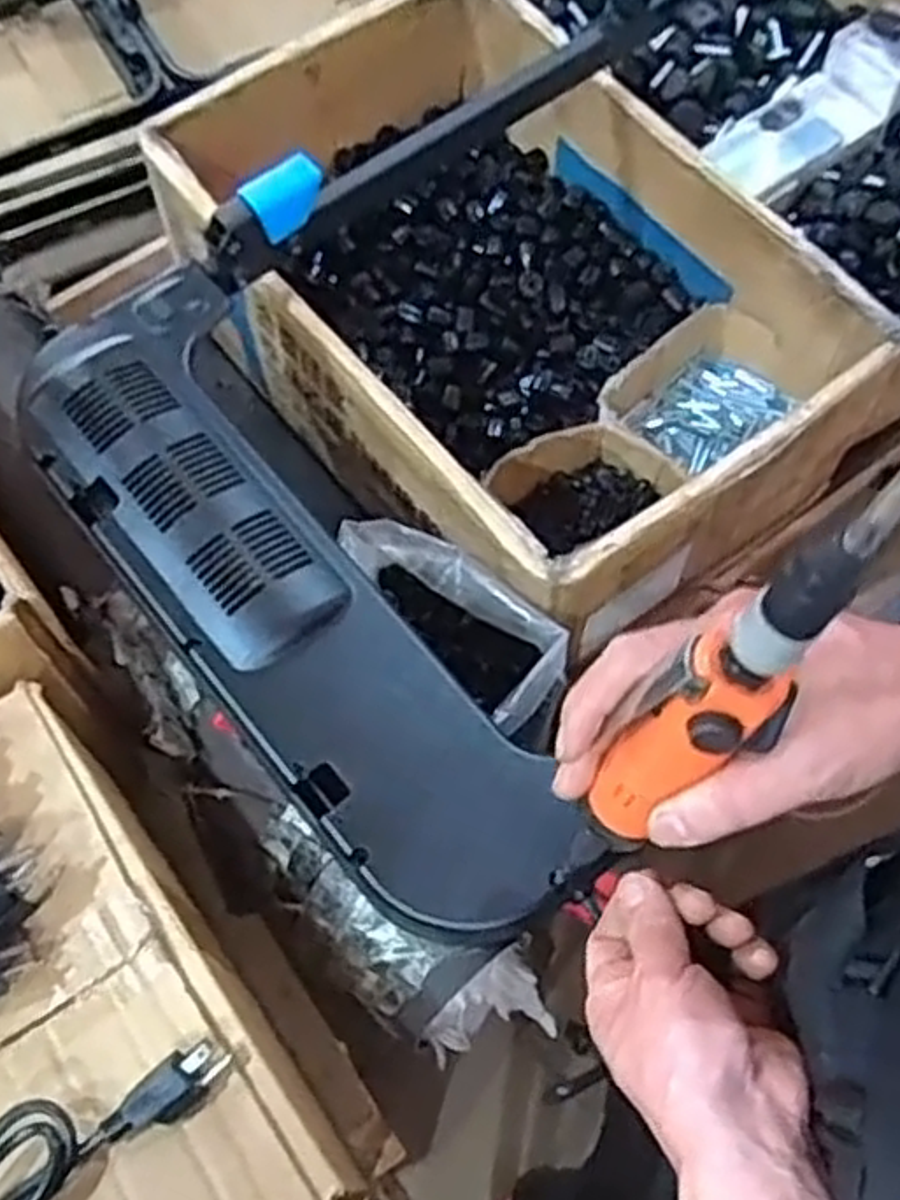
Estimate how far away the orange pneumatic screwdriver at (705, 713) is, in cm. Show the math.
Edges: (581, 800), (861, 579)
True size across the line of sight ≈ 13.7 cm
Size in the image = sqrt((861 - 581)^2 + (800 - 579)^2) = 357 px
Focal length ≈ 1080 px
Distance from the camera = focal length * true size / size in the image = 1080 * 13.7 / 357 = 41.4 cm
